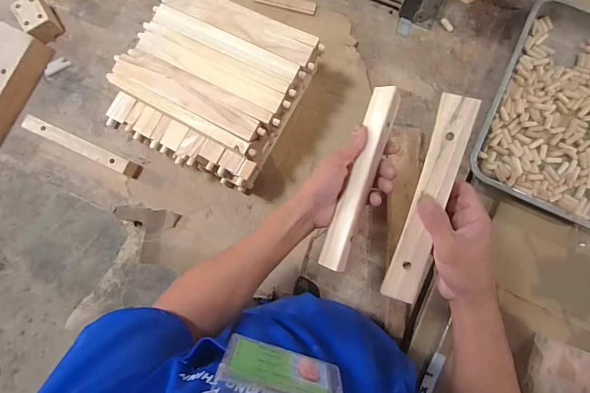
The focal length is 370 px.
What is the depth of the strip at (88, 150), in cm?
70.2
